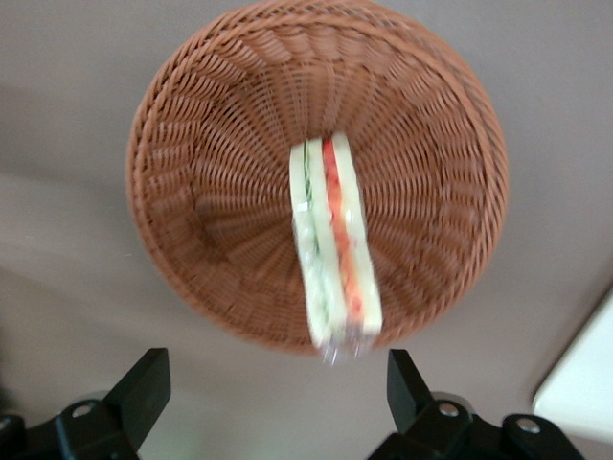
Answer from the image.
Depth-wise, along the approach, the sandwich lies in front of the fingers by ten centimetres.
In the wrist camera image, the vertical offset of the basket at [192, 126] from the gripper's pointing line is twelve centimetres up.
For the TCP to aim directly at the sandwich, the required in-plane correction is three centimetres to the right and two centimetres up.
To line the gripper up with the basket, it needs to move eight centimetres to the left.
